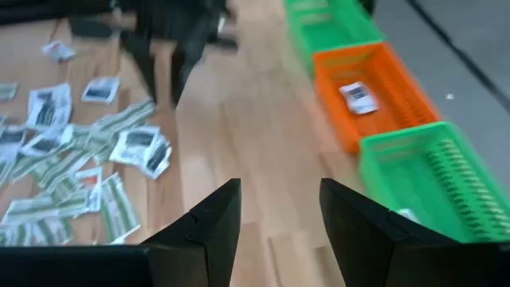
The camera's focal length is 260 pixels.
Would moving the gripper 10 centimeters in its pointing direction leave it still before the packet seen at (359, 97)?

yes

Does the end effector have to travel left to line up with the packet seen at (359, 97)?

no

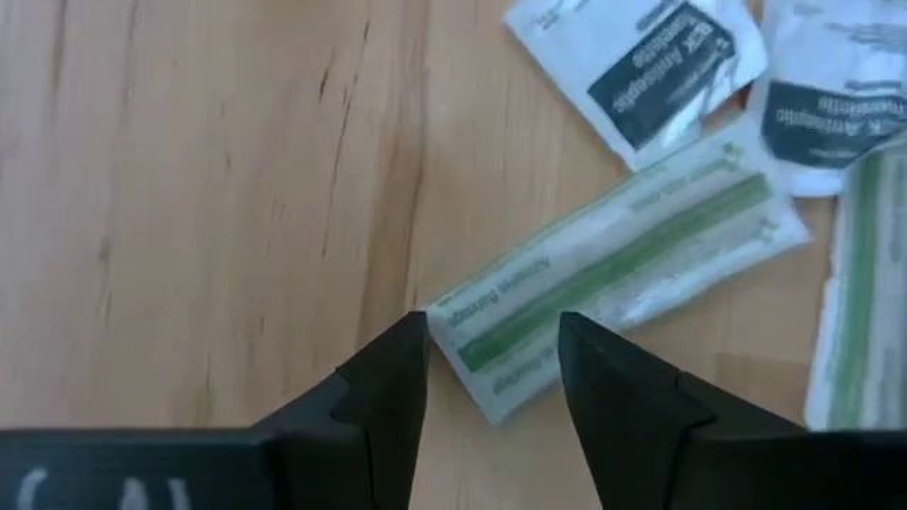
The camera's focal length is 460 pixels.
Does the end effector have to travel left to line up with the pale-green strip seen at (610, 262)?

no

